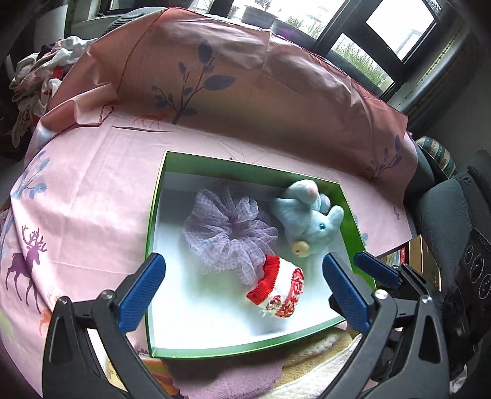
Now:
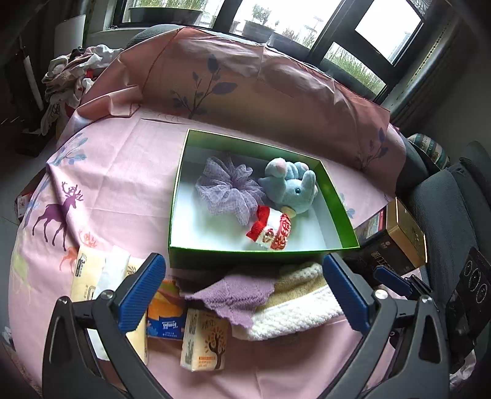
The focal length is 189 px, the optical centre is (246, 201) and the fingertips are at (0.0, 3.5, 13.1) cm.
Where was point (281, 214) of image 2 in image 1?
[294, 269]
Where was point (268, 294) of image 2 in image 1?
[275, 380]
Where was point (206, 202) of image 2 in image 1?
[196, 257]
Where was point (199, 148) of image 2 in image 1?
[186, 174]
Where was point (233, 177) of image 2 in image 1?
[233, 217]
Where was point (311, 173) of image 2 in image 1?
[340, 209]
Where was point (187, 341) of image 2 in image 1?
out of view
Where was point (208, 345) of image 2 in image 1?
out of view
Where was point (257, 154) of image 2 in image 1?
[264, 179]
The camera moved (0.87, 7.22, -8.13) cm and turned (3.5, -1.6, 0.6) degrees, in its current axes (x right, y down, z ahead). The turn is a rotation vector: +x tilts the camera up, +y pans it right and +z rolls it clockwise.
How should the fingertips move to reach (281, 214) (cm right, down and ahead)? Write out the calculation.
In image 1: (294, 269)
Lens distortion: small
Without the rotation = (294, 269) rotated by (-3.5, 1.6, -0.6) degrees = (302, 282)
Shift in y = 282 - 214 = 68 px
Pixels from centre = 282 - 201 = 81 px
Depth = (focal length * move down - pixels from centre * move ahead) / shift = (189 * 7.22 - 81 * (-8.13)) / 68 = (1364.58 - (-658.53)) / 68 = 2023.11 / 68 = 29.8 cm
Right of the camera = (x - centre x) * depth / focal length = (281 - 246) * 29.8 / 189 = 5.5 cm
Down from the camera = (y - centre y) * depth / focal length = (214 - 201) * 29.8 / 189 = 2.0 cm
Offset = (right, down, depth) - fingertips = (5.5, 2.0, 29.8) - (0.0, 3.5, 13.1) = (5.5, -1.5, 16.7) cm
Would closing now pinch that exact spot? no
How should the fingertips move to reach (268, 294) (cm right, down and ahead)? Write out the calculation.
In image 1: (275, 380)
Lens distortion: too large to triangulate
Depth by eye ≈ 18.1 cm
Right of the camera ≈ 2.3 cm
Down from the camera ≈ 9.9 cm
Offset = (right, down, depth) - fingertips = (2.3, 9.9, 18.1) - (0.0, 3.5, 13.1) = (2.3, 6.4, 5.0) cm
Would closing now pinch that exact spot? no
